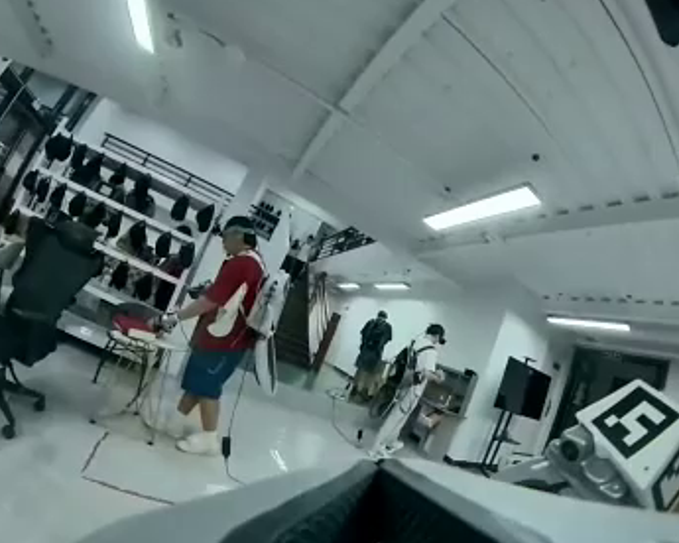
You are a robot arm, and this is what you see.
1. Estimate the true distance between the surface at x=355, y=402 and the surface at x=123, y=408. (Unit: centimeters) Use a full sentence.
The straight-line distance between the surface at x=355, y=402 and the surface at x=123, y=408 is 304 cm.
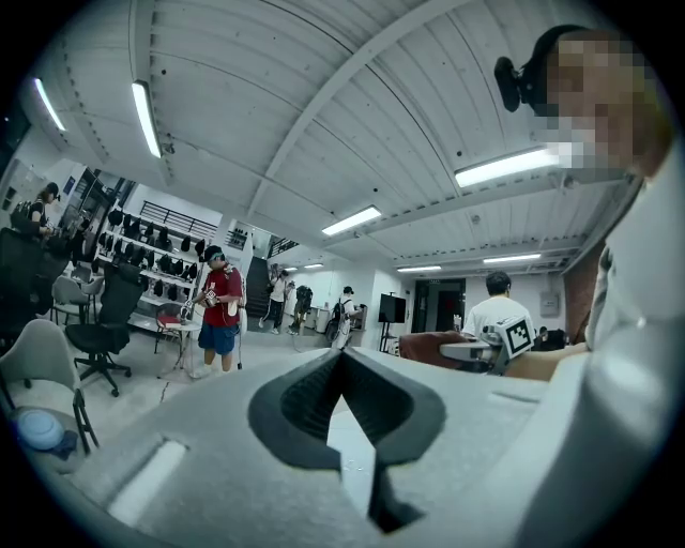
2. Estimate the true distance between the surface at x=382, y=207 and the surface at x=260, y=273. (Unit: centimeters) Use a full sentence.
The straight-line distance between the surface at x=382, y=207 and the surface at x=260, y=273 is 422 cm.
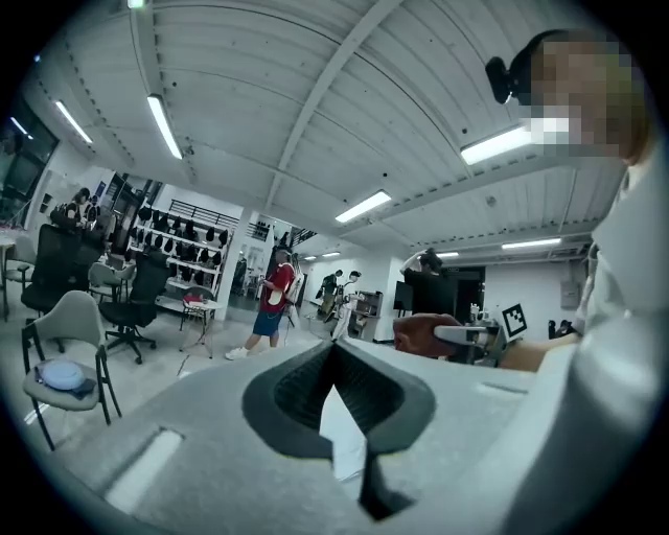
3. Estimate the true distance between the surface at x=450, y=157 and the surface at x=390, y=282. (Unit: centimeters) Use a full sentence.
The straight-line distance between the surface at x=450, y=157 and the surface at x=390, y=282 is 319 cm.
